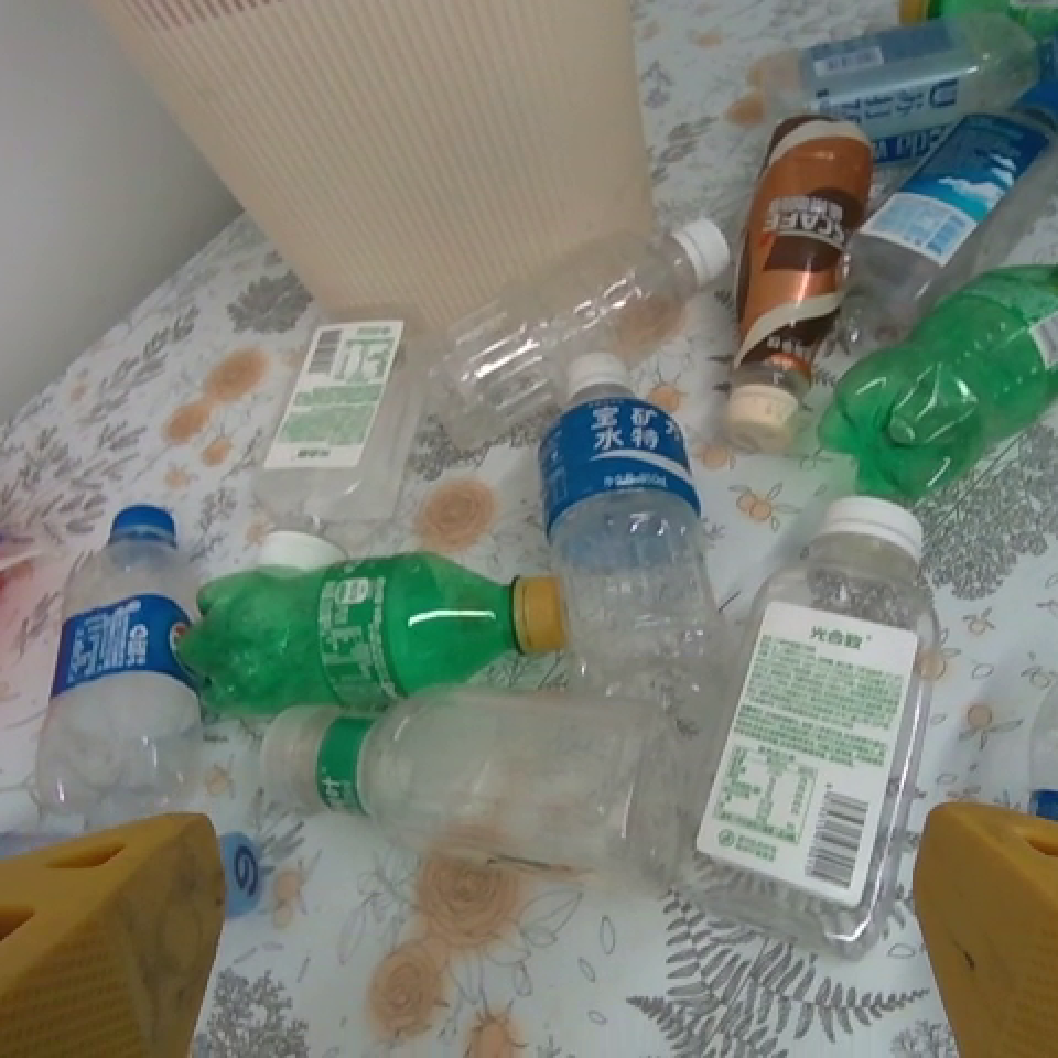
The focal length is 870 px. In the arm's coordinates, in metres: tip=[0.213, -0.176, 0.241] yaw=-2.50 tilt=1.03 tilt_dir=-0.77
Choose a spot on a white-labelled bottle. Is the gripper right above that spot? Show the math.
White-labelled bottle: at (816, 750)
Going straight down, the gripper lands at: (750, 1003)
Gap right in the picture ≈ 0.033 m
Gap up in the picture ≈ 0.070 m
Picture right, in the arm's axes = (cos(yaw), sin(yaw)) = (cos(-2.50), sin(-2.50)) = (-0.801, -0.598)
Picture up, in the arm's axes = (-sin(yaw), cos(yaw)) = (0.598, -0.801)
Move = gap right * picture right + gap up * picture up = 0.033 * (-0.801, -0.598) + 0.070 * (0.598, -0.801) = (0.015, -0.076) m
Target = tip + move = (0.213, -0.176) + (0.015, -0.076) = (0.228, -0.252) m
Distance to move = sqrt(0.015^2 + (-0.076)^2) = 0.077 m
Lined up (within 0.02 m)? 0.077 >= 0.02, so no
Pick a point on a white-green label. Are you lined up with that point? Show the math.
White-green label: at (796, 794)
Going straight down, the gripper lands at: (750, 1003)
Gap right in the picture ≈ 0.025 m
Gap up in the picture ≈ 0.056 m
Picture right, in the arm's axes = (cos(yaw), sin(yaw)) = (cos(-2.50), sin(-2.50)) = (-0.801, -0.598)
Picture up, in the arm's axes = (-sin(yaw), cos(yaw)) = (0.598, -0.801)
Move = gap right * picture right + gap up * picture up = 0.025 * (-0.801, -0.598) + 0.056 * (0.598, -0.801) = (0.013, -0.060) m
Target = tip + move = (0.213, -0.176) + (0.013, -0.060) = (0.226, -0.236) m
Distance to move = sqrt(0.013^2 + (-0.060)^2) = 0.061 m
Lined up (within 0.02 m)? 0.061 >= 0.02, so no
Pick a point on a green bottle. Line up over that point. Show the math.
Green bottle: at (920, 408)
Going straight down, the gripper lands at: (750, 1003)
Gap right in the picture ≈ 0.088 m
Gap up in the picture ≈ 0.185 m
Picture right, in the arm's axes = (cos(yaw), sin(yaw)) = (cos(-2.50), sin(-2.50)) = (-0.801, -0.598)
Picture up, in the arm's axes = (-sin(yaw), cos(yaw)) = (0.598, -0.801)
Move = gap right * picture right + gap up * picture up = 0.088 * (-0.801, -0.598) + 0.185 * (0.598, -0.801) = (0.040, -0.201) m
Target = tip + move = (0.213, -0.176) + (0.040, -0.201) = (0.253, -0.377) m
Distance to move = sqrt(0.040^2 + (-0.201)^2) = 0.205 m
Lined up to begin with (within 0.02 m)? 0.205 >= 0.02, so no
